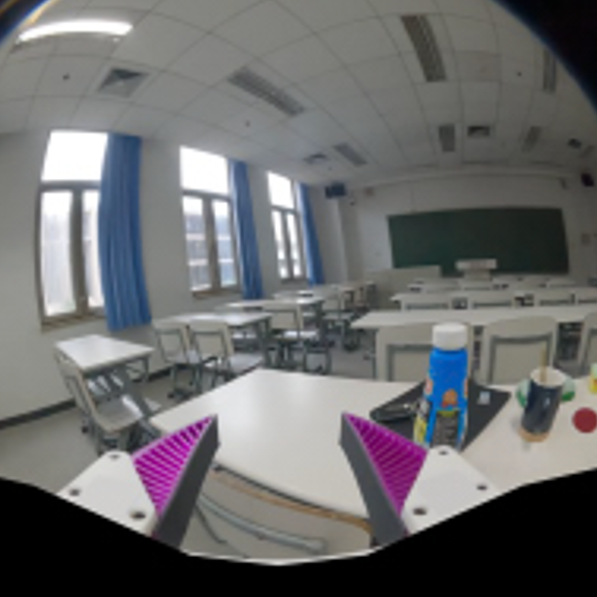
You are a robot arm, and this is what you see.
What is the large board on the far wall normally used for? Writing with chalk during lessons
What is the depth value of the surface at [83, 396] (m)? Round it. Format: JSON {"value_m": 0.91}
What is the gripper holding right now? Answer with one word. Nothing
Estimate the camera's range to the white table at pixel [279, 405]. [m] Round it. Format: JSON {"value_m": 0.58}
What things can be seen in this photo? There are white desks and chairs, a blue bottle, a dark cup, windows with blue curtains, and a green chalkboard.
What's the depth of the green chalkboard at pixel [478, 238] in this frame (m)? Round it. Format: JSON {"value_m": 4.82}
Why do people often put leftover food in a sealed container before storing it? A sealed container helps keep the food fresh and stops it from drying out.
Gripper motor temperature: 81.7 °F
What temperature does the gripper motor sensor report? 81.7 °F
